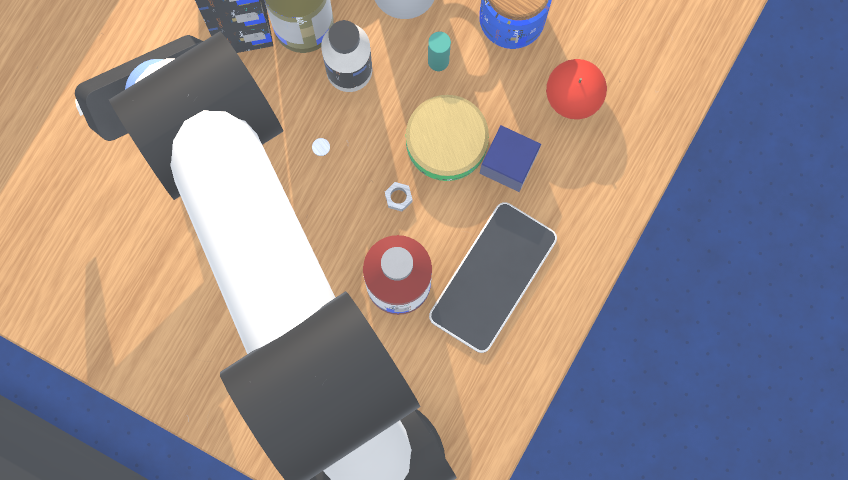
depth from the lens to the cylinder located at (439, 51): 1.45 meters.
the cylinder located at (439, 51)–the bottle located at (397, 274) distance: 0.25 meters.
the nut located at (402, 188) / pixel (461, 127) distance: 0.09 meters.
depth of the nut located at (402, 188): 1.48 meters.
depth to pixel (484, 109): 1.51 meters.
